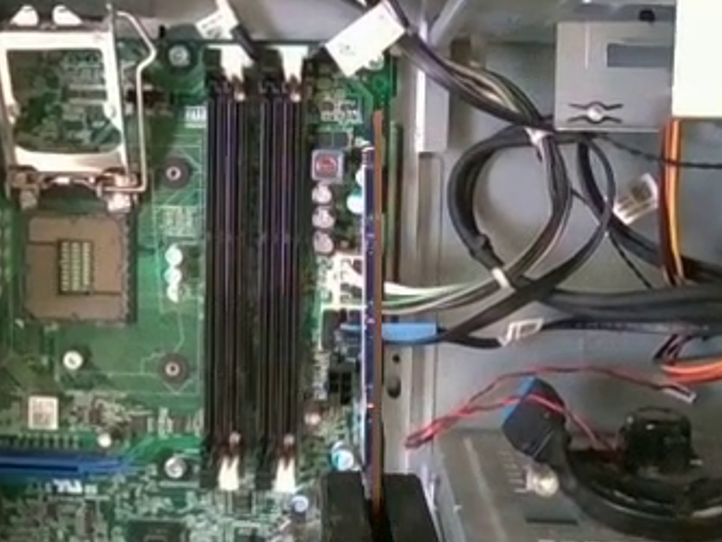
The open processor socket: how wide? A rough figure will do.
About 4 centimeters.
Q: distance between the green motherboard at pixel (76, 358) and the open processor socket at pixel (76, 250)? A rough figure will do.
That's roughly 4 centimeters.
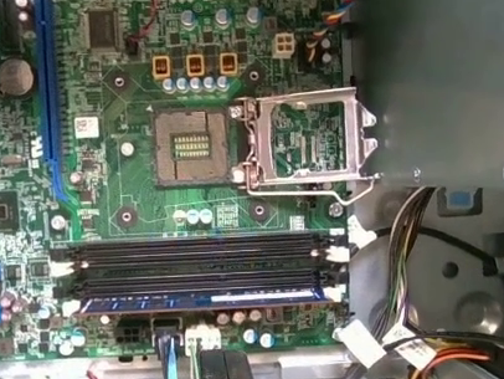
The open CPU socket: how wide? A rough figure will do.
About 4 centimeters.
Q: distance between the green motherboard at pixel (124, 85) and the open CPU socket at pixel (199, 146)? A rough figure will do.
That's roughly 5 centimeters.
